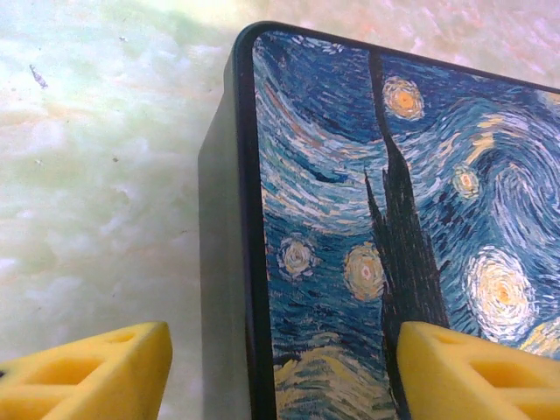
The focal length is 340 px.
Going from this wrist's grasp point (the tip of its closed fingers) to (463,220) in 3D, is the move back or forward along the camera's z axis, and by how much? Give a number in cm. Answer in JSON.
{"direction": "forward", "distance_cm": 1.9}

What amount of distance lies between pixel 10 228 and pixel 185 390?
9.9 cm

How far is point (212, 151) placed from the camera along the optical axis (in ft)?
0.588

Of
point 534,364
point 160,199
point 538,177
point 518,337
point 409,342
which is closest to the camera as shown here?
point 534,364

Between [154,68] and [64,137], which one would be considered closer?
[64,137]

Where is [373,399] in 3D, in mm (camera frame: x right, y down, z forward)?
(24, 49, 88)

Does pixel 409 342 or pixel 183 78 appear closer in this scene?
pixel 409 342

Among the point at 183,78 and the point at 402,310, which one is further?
the point at 183,78

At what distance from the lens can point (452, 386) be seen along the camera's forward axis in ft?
0.219

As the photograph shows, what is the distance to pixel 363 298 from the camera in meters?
0.093

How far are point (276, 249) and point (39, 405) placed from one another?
0.179 feet

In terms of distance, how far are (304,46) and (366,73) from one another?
2.3cm

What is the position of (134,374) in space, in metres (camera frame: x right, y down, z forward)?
(-0.030, 0.034, 0.071)

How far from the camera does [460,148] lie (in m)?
0.123

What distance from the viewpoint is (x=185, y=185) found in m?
0.170

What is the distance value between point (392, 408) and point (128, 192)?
0.445ft

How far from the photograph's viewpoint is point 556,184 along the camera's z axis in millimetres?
139

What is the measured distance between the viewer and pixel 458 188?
11.7 cm

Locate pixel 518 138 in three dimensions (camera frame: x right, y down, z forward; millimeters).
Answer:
(95, -28, 136)

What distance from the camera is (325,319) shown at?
8.7cm

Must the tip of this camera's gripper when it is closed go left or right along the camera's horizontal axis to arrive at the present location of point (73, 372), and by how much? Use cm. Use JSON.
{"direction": "left", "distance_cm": 4.4}

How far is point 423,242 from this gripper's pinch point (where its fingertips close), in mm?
49

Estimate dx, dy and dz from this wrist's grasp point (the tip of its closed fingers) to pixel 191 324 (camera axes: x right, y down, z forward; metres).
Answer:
(-0.041, 0.022, 0.060)

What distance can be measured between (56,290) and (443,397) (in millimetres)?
143

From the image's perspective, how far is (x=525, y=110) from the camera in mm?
142

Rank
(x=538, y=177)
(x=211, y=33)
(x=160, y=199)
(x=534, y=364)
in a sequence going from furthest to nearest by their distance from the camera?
(x=211, y=33)
(x=160, y=199)
(x=538, y=177)
(x=534, y=364)

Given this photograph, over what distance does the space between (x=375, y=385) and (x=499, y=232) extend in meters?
0.071
